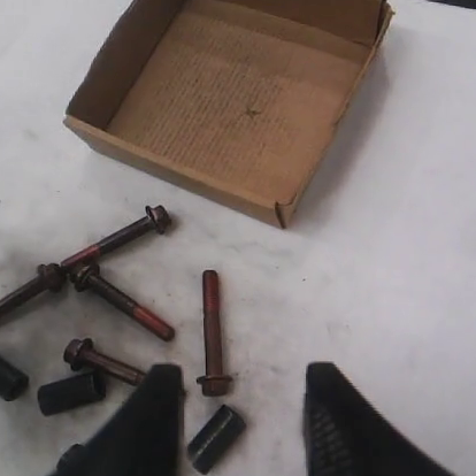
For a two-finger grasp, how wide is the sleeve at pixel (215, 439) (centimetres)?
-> 1.7 centimetres
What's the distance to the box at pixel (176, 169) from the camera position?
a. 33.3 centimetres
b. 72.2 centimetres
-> a
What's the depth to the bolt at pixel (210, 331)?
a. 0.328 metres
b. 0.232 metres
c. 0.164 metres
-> a
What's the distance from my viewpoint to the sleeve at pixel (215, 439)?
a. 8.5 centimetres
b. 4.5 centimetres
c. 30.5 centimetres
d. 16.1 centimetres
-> c
